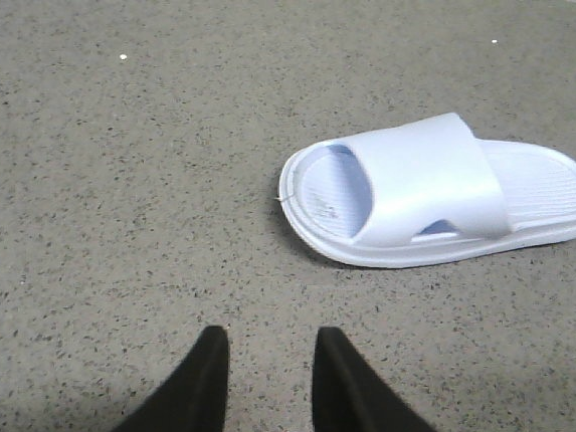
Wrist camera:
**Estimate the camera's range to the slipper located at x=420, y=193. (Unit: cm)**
28.0

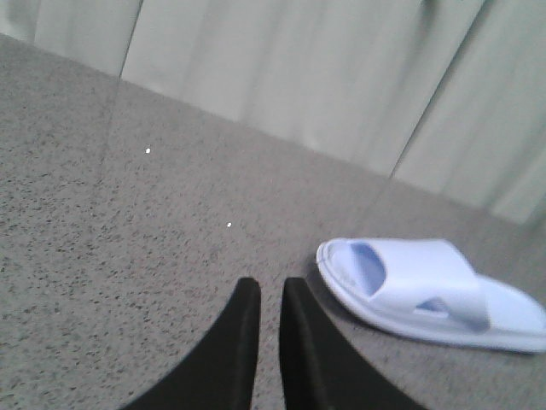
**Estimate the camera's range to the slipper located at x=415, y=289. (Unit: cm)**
31.7

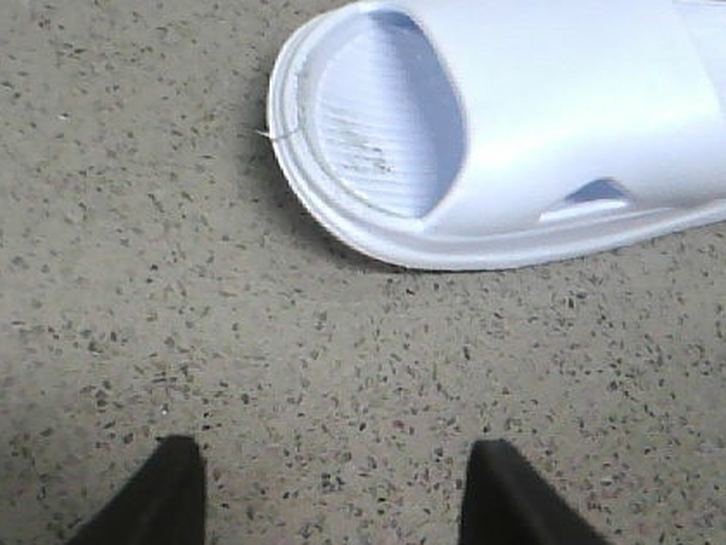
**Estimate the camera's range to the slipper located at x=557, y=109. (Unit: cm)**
23.2

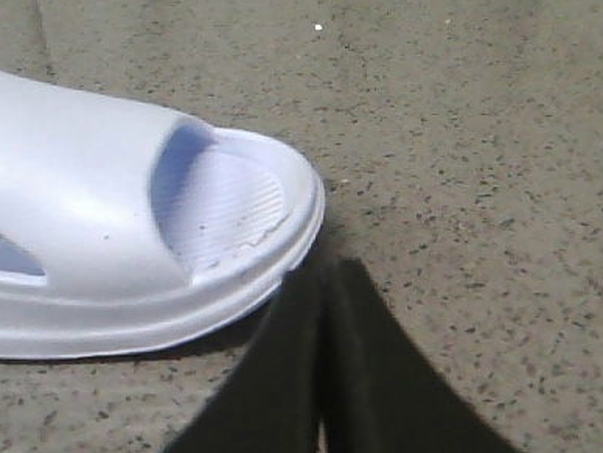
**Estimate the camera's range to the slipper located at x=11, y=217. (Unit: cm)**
19.9

